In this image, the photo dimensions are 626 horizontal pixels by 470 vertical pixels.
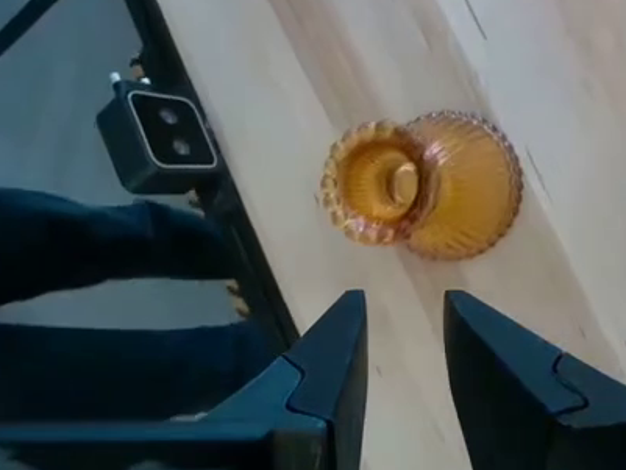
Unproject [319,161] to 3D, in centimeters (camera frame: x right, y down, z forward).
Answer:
(0.4, -3.8, 26.8)

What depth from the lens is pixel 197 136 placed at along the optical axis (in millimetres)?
279

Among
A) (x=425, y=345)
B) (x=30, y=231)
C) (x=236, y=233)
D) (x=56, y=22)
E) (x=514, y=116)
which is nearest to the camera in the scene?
(x=514, y=116)

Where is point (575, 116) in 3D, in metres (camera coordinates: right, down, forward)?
(0.112, -0.051, 0.206)

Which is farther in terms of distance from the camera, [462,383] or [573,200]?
[573,200]

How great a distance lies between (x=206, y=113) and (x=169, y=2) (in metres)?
0.072

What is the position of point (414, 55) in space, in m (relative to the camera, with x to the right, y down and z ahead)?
(0.049, -0.086, 0.239)

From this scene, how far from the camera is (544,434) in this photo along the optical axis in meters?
0.061

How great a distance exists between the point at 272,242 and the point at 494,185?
5.02 inches

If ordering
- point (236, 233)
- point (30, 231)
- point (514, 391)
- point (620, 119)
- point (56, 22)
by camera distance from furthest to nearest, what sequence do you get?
point (56, 22), point (30, 231), point (236, 233), point (620, 119), point (514, 391)

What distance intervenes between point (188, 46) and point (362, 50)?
0.112 meters

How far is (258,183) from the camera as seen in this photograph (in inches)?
11.30

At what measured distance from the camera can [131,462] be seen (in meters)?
0.036

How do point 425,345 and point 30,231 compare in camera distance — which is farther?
point 30,231

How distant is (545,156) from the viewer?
21.3cm

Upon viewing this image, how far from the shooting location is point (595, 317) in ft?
0.682

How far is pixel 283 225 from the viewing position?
0.281 meters

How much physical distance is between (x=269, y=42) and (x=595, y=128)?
17.2 cm

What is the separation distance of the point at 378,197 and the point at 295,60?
0.466 feet

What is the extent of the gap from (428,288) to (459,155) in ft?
0.235

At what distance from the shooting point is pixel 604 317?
0.676ft

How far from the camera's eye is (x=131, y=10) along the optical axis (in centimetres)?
32.4

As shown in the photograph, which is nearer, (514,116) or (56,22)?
(514,116)
